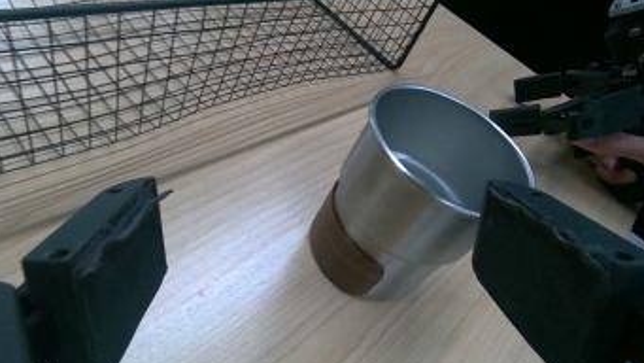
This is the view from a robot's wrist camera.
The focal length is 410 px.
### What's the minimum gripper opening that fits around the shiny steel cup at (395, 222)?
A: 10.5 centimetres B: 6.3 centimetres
B: 6.3 centimetres

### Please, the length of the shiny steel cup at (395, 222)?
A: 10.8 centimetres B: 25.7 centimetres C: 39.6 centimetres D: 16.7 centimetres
A: 10.8 centimetres

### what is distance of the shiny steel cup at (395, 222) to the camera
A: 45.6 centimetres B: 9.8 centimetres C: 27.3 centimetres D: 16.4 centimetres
D: 16.4 centimetres

